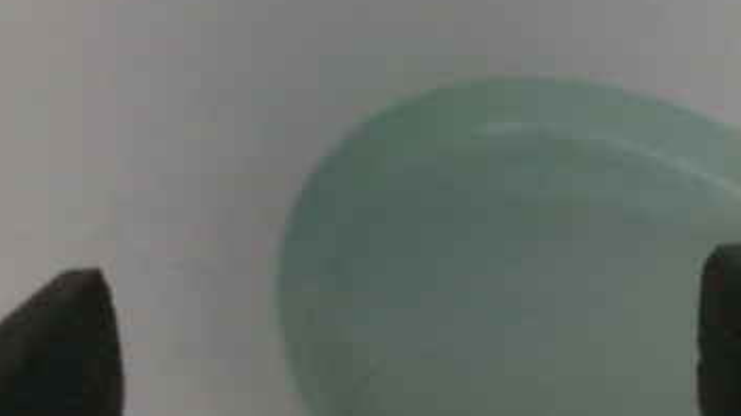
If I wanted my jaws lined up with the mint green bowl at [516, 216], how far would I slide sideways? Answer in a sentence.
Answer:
It's 3.6 cm right.
